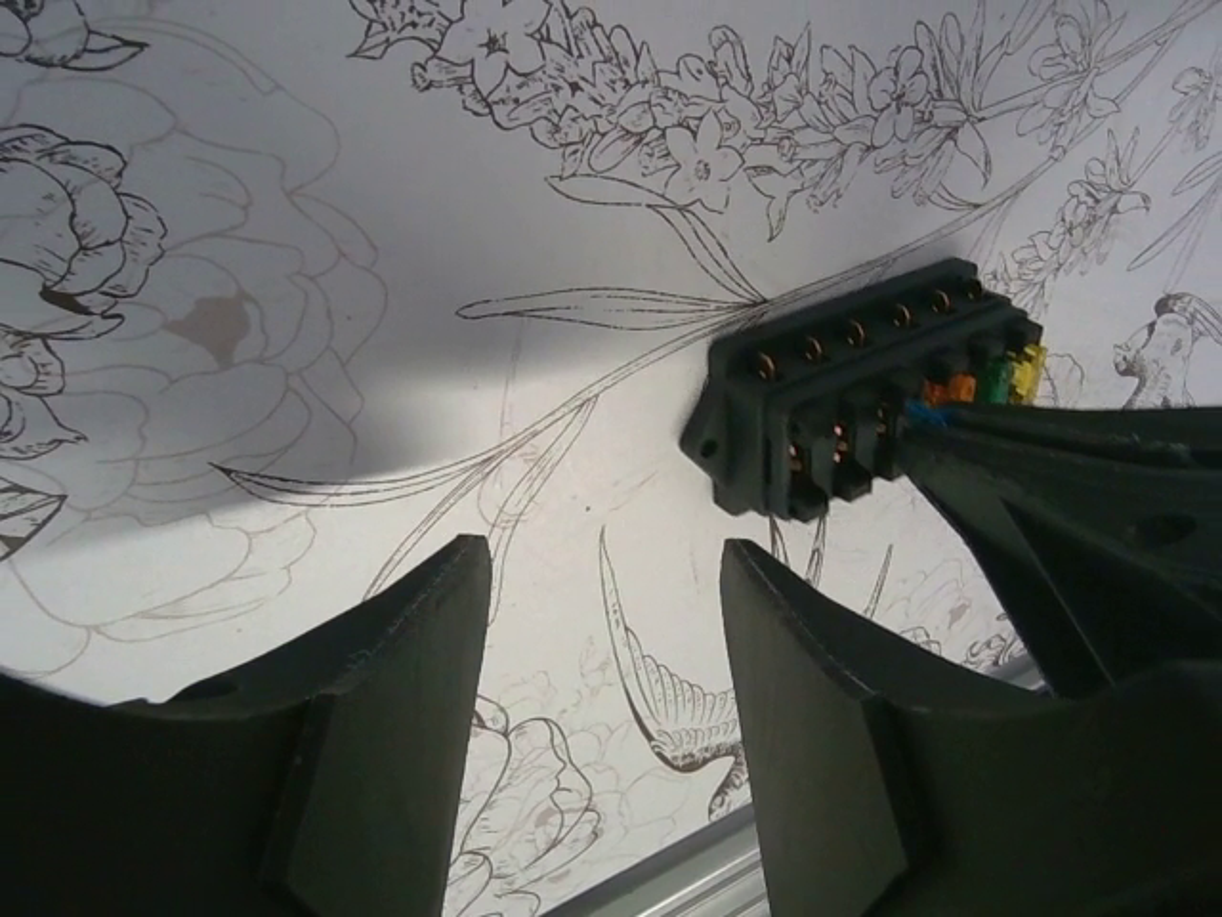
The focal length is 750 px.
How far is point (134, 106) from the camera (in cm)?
11.5
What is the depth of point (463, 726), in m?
0.123
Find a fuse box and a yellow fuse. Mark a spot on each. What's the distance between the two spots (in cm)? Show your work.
Fuse box: pixel (808, 396), depth ≈ 18.2 cm
Yellow fuse: pixel (1028, 367), depth ≈ 21.4 cm
Difference across the image ≈ 7.3 cm
Depth difference = 21.4 - 18.2 = 3.2 cm
Straight-line distance = √(difference across the image² + depth difference²) = √(7.3² + 3.2²) = 8.0 cm
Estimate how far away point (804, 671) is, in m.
0.084
